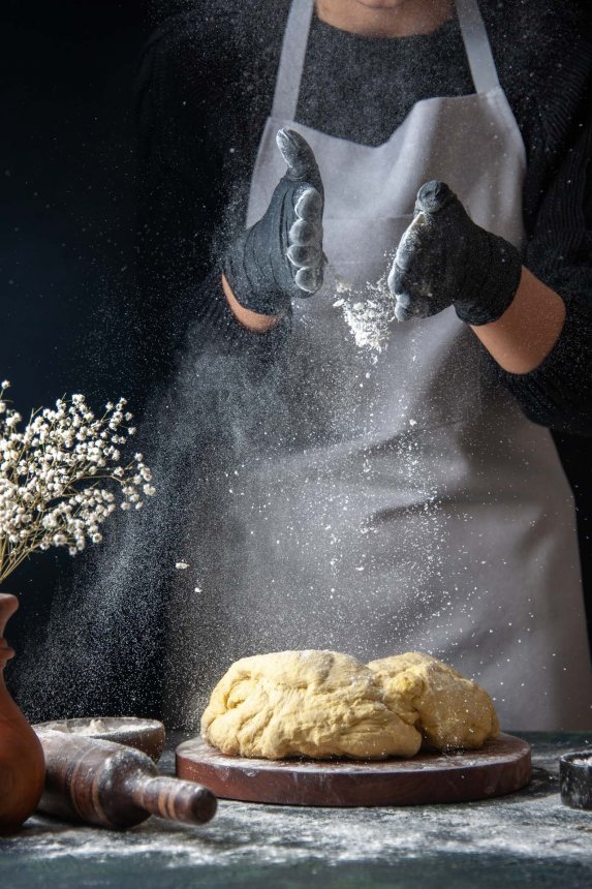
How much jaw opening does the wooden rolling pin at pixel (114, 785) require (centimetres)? About 6.1 cm
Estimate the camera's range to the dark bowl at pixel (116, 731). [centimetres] About 126.6 cm
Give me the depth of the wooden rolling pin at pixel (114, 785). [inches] About 42.3 in
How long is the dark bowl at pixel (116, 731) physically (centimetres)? About 11.7 cm
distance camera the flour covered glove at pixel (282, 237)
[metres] About 1.525 m
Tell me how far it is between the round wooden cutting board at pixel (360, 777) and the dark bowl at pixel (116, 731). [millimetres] About 235 mm
